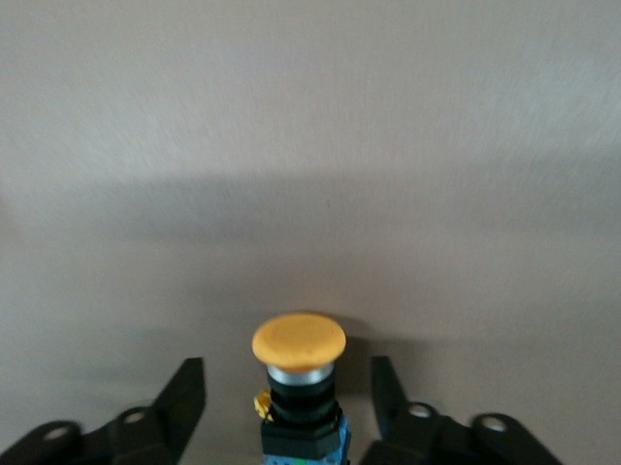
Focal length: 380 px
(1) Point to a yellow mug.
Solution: Not found.
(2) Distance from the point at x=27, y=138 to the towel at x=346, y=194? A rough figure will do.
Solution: Not visible.
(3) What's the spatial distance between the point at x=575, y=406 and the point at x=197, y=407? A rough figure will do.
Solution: 16 cm.
